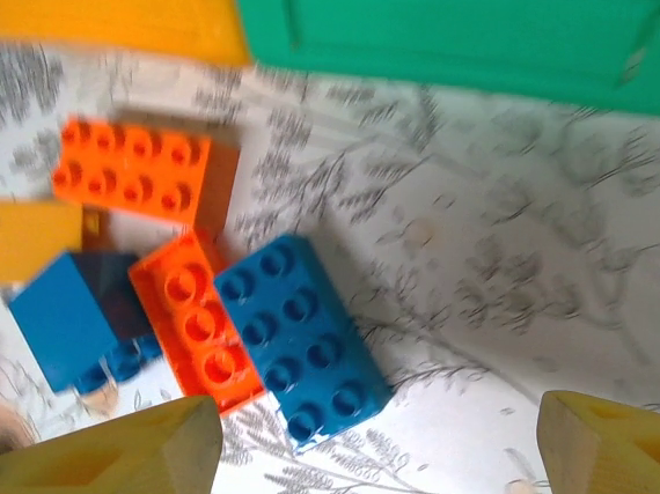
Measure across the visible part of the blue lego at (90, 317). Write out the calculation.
True size ≈ 4.7 cm
Edge pixels: (59, 256), (120, 377)
Size in the image = √((120 - 59)² + (377 - 256)²) = 136 px
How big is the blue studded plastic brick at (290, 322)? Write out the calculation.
True size ≈ 6.2 cm
Edge pixels: (253, 254), (348, 428)
Size in the image = √((348 - 253)² + (428 - 254)²) = 198 px
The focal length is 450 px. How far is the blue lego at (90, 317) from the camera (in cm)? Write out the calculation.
Distance = focal length · true size / size in the image = 450 · 4.7 / 136 = 15.6 cm
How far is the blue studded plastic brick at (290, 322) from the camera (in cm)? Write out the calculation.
Distance = focal length · true size / size in the image = 450 · 6.2 / 198 = 14.1 cm
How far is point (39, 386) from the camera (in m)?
0.190
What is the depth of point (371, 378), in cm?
14.2
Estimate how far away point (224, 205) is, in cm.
16.9
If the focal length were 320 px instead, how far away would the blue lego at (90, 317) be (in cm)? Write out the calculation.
Distance = focal length · true size / size in the image = 320 · 4.7 / 136 = 11.1 cm
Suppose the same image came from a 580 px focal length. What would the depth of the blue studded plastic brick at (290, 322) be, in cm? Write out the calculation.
Distance = focal length · true size / size in the image = 580 · 6.2 / 198 = 18.2 cm
